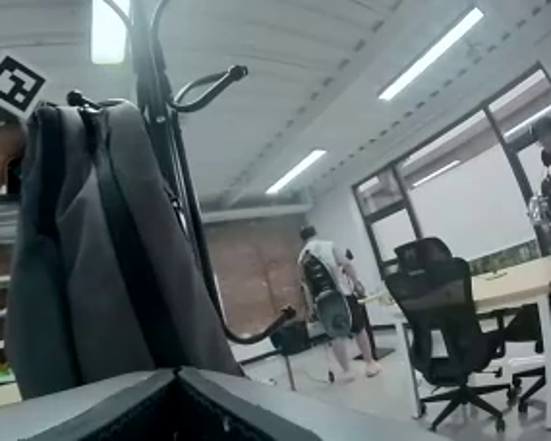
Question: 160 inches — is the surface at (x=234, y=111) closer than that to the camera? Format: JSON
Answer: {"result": true}

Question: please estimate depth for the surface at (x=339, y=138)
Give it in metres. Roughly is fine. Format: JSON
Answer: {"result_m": 3.82}

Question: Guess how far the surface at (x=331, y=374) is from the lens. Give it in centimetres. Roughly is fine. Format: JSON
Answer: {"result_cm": 304}

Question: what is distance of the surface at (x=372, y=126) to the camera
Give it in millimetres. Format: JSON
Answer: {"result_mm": 3825}

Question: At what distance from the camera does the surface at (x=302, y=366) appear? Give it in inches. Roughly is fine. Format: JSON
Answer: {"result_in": 143}

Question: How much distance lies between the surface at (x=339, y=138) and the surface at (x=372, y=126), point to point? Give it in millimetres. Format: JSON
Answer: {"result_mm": 461}

